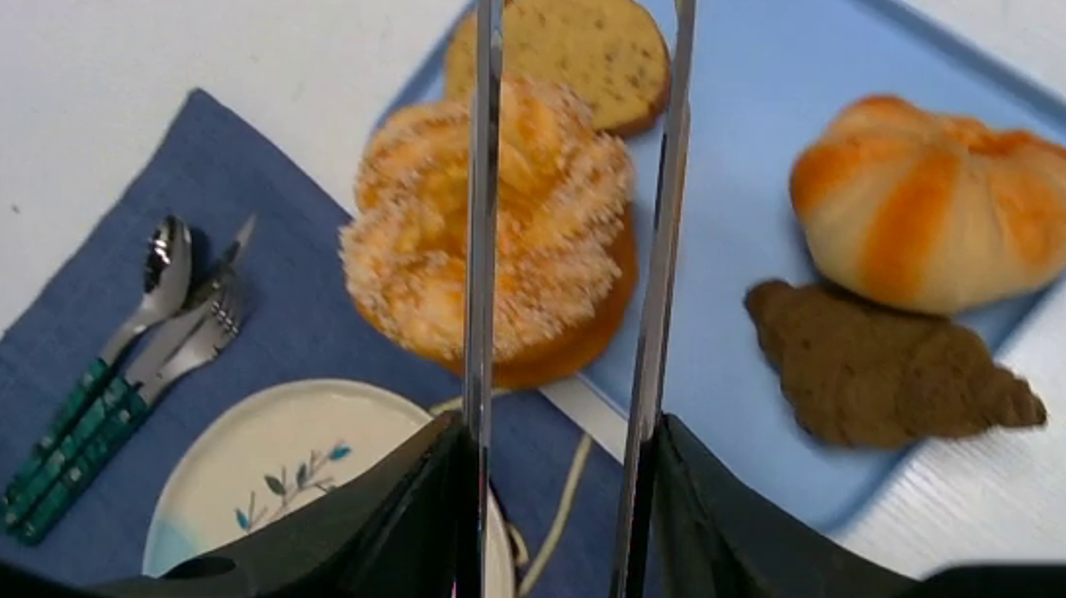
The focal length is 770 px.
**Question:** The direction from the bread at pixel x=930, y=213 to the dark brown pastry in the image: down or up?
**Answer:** down

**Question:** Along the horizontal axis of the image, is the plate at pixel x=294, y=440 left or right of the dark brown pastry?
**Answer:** left

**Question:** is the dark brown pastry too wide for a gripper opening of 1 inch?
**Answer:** yes

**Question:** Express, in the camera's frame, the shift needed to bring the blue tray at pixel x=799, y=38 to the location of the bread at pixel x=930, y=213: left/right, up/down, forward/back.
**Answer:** 0.7 inches right / 3.9 inches down / 3.8 inches back

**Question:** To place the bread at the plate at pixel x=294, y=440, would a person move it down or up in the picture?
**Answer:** down

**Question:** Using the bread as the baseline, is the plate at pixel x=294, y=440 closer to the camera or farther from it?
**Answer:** farther

